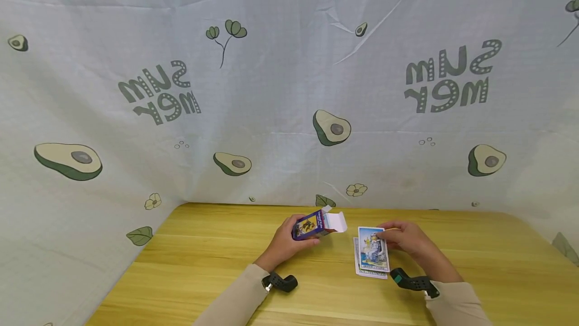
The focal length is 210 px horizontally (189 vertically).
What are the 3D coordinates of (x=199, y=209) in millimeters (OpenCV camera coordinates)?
(-257, 163, 667)

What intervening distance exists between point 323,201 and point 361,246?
180 mm

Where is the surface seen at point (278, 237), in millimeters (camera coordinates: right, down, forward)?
(-5, 196, 498)

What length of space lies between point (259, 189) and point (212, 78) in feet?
1.152

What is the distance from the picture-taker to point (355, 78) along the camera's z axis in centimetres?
43.0

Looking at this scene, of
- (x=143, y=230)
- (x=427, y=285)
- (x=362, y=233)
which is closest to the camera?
(x=427, y=285)

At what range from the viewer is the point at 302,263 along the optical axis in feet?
1.616

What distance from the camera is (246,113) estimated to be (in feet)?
1.562

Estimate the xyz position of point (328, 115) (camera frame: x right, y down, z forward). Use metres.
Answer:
(0.108, -0.117, 0.475)

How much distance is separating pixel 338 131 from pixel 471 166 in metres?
0.337

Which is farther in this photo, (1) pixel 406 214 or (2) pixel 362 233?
(1) pixel 406 214

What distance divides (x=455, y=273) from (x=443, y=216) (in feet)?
0.809

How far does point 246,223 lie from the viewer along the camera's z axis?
2.000ft

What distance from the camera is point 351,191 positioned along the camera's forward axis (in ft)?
1.980

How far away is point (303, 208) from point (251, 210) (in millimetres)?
162

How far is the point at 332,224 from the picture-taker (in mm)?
489

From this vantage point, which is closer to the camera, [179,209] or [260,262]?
[260,262]

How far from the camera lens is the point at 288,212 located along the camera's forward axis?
65.8 centimetres

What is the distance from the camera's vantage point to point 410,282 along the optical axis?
0.376 m

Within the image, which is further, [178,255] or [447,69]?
[178,255]

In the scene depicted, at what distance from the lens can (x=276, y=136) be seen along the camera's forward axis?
0.533 meters

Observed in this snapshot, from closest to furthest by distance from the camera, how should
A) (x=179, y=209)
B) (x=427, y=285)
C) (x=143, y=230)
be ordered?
1. (x=427, y=285)
2. (x=143, y=230)
3. (x=179, y=209)

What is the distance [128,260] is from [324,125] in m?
0.596
